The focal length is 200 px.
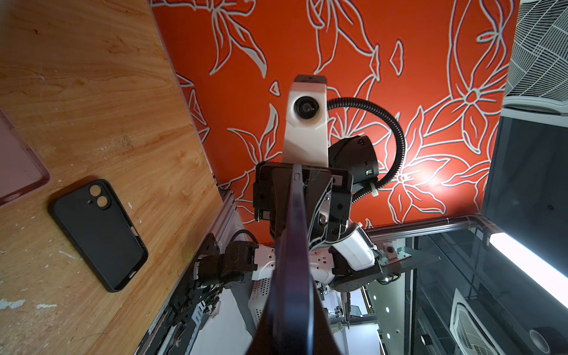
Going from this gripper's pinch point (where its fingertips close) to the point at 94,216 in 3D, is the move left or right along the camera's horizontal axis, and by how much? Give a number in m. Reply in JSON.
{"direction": "left", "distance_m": 0.276}

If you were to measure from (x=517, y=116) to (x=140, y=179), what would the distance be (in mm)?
2519

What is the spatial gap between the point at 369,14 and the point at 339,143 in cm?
46.5

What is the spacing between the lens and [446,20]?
0.54 meters

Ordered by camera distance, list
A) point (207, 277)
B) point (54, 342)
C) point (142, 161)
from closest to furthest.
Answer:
point (54, 342) → point (142, 161) → point (207, 277)

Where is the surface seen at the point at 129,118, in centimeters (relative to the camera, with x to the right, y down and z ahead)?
(-30.0, -9.2, 37.3)

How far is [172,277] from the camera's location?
40.8cm

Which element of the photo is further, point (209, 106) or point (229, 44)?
point (209, 106)

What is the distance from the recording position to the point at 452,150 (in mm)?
673

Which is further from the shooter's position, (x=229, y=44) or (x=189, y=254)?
(x=229, y=44)

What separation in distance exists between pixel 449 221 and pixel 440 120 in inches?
14.84

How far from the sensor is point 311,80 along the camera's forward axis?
171 millimetres

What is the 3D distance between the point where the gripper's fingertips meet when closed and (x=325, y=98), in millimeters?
129

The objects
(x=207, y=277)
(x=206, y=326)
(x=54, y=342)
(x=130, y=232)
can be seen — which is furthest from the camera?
(x=206, y=326)

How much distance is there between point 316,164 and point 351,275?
347mm

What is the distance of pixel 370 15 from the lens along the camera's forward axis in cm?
54.1

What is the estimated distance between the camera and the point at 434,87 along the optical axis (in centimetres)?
60.2

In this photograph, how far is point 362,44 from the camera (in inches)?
22.34

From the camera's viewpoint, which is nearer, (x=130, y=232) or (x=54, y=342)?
(x=54, y=342)

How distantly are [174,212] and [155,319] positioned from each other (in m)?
0.19

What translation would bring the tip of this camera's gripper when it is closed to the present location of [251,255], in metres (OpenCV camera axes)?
(-0.086, 0.134, 0.372)

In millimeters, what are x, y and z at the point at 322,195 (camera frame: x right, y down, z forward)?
(28, 19, 165)

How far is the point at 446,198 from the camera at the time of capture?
0.74m

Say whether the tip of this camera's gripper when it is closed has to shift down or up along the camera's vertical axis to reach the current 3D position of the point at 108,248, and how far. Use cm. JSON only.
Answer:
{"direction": "down", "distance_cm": 5.7}

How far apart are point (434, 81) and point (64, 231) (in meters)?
0.86

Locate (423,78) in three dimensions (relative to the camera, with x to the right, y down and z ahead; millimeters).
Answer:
(401, -258, 594)

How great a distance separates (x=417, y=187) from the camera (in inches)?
28.81
